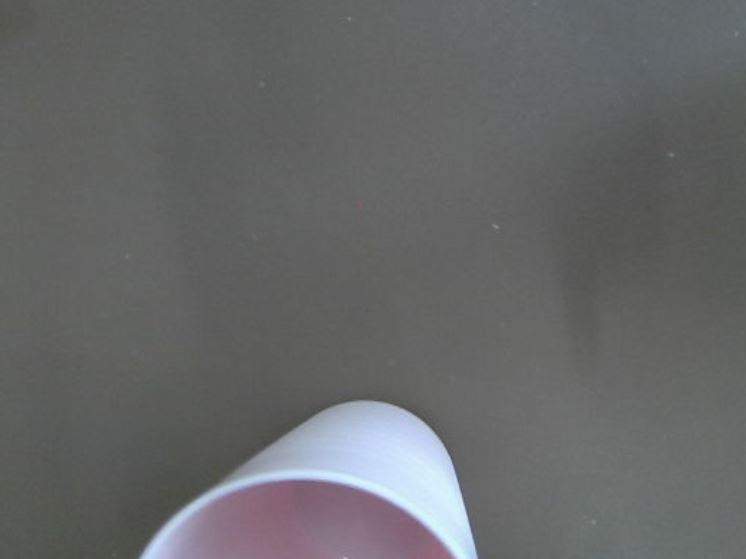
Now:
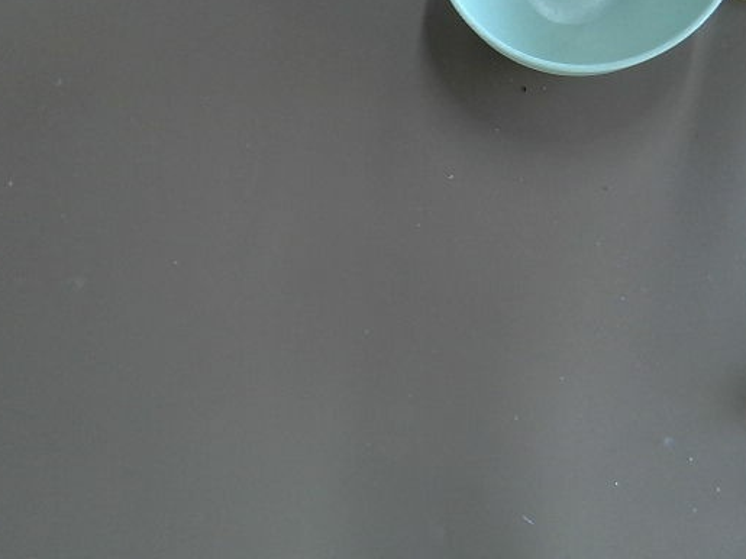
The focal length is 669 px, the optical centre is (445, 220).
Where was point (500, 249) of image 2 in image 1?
out of view
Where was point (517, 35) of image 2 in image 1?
out of view
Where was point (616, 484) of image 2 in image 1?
out of view
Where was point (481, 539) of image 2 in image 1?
out of view
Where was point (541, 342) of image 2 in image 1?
out of view
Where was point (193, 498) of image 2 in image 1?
out of view
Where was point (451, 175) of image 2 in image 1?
out of view
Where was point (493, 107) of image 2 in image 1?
out of view
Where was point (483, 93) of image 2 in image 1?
out of view
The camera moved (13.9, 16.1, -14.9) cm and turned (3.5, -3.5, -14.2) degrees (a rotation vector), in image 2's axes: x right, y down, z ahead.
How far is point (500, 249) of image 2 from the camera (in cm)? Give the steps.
Match in image 1: out of view, so can't triangulate
Estimated depth ≈ 33.8 cm
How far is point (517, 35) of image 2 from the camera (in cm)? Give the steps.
Match in image 1: out of view, so can't triangulate
Estimated depth ≈ 31.8 cm
